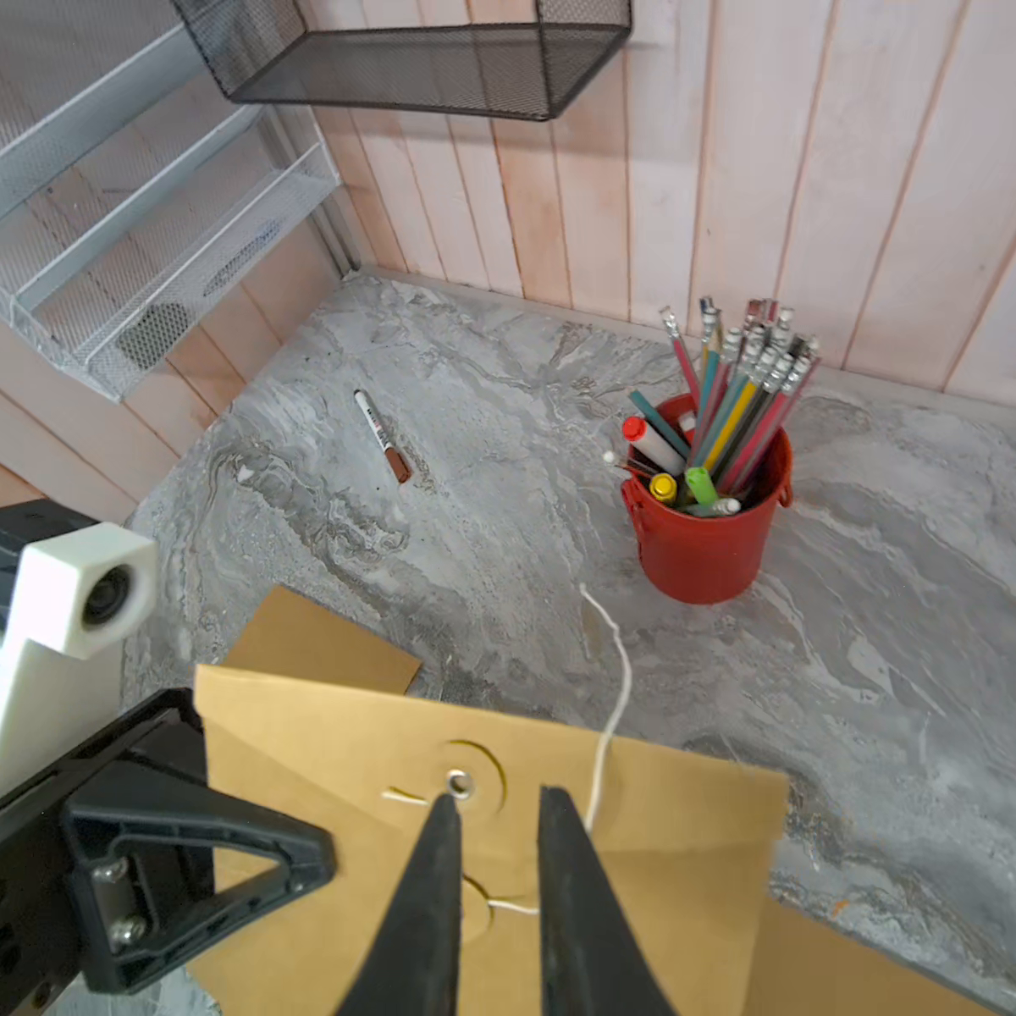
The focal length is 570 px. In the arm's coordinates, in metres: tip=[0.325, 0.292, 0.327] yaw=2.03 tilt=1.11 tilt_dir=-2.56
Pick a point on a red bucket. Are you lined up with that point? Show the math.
Red bucket: at (699, 555)
Spot straight below the gripper: (638, 910)
Gap right in the picture ≈ 0.068 m
Gap up in the picture ≈ 0.177 m
Picture right, in the arm's axes = (cos(yaw), sin(yaw)) = (cos(2.03), sin(2.03)) = (-0.443, 0.896)
Picture up, in the arm's axes = (-sin(yaw), cos(yaw)) = (-0.896, -0.443)
Move = gap right × picture right + gap up × picture up = 0.068 × (-0.443, 0.896) + 0.177 × (-0.896, -0.443) = (-0.189, -0.017) m
Target = tip + move = (0.325, 0.292) + (-0.189, -0.017) = (0.136, 0.275) m
Distance to move = √((-0.189)² + (-0.017)²) = 0.190 m
Lined up (within 0.02 m)? 0.190 ≥ 0.02, so no
